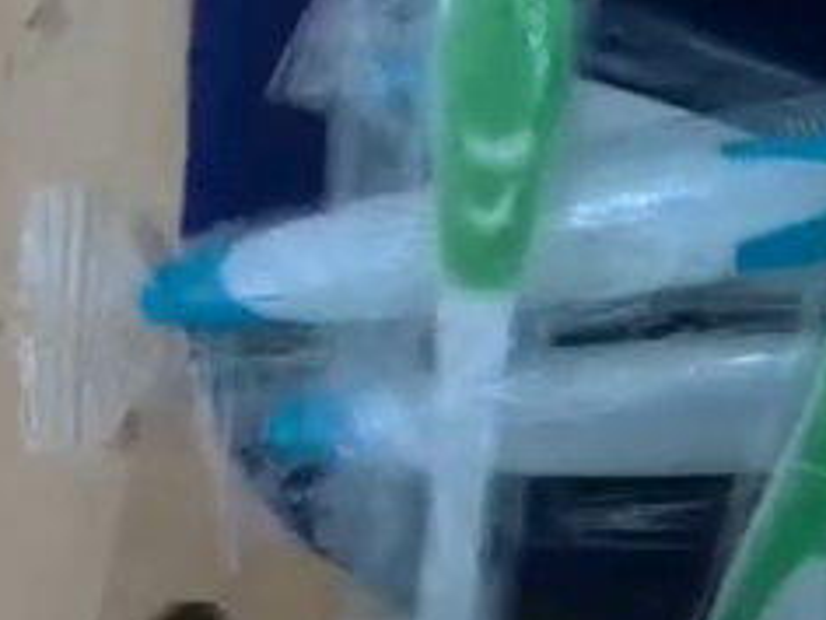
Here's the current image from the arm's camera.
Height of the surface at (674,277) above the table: 1.8 centimetres
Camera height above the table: 13.2 centimetres
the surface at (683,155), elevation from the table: 1.7 centimetres
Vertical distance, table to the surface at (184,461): 0.0 centimetres
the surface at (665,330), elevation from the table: 1.5 centimetres
